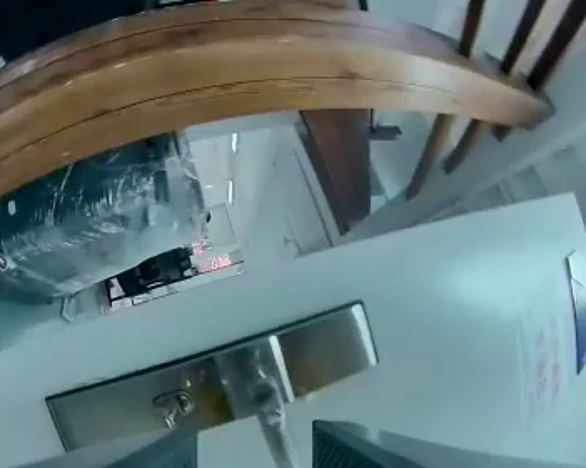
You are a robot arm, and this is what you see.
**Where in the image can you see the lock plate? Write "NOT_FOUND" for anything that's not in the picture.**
column 329, row 351

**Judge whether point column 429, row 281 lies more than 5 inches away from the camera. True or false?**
true

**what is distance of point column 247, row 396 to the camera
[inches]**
6.8 inches

